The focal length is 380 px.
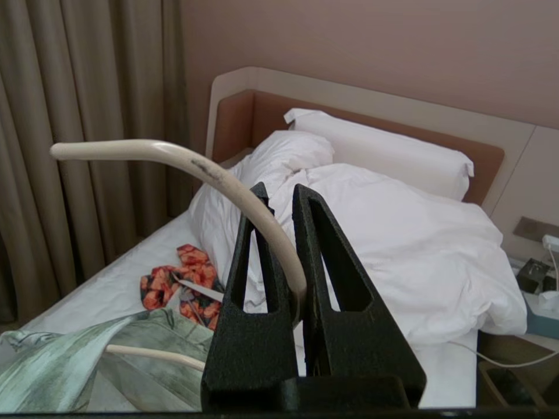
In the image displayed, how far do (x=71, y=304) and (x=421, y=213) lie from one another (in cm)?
109.6

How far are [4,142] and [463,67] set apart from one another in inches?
71.20

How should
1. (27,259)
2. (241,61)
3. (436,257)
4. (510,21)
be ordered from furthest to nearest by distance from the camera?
(241,61), (27,259), (510,21), (436,257)

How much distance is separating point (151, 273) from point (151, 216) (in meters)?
0.993

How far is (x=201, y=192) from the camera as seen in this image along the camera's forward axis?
149.5 centimetres

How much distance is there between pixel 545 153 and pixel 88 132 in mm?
1940

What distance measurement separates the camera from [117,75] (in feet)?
6.017

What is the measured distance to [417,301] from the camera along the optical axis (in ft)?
3.374

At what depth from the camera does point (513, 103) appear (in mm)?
1457

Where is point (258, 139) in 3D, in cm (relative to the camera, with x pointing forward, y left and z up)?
(186.5, 10.9, 34.9)

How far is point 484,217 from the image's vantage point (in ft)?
3.943

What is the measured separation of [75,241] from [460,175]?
1736 mm

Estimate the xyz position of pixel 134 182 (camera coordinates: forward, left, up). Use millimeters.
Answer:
(2073, 826, 154)

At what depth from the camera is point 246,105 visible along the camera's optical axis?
5.759 ft

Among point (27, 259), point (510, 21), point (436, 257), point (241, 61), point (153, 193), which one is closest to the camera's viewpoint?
point (436, 257)

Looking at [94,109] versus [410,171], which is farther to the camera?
[94,109]

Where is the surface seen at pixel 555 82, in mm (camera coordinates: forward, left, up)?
(1385, -980, 451)

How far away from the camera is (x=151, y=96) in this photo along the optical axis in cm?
197.6

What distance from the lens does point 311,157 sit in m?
1.270

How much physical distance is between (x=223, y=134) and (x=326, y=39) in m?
0.617

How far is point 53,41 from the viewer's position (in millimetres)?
1442

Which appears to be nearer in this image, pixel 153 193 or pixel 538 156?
pixel 538 156
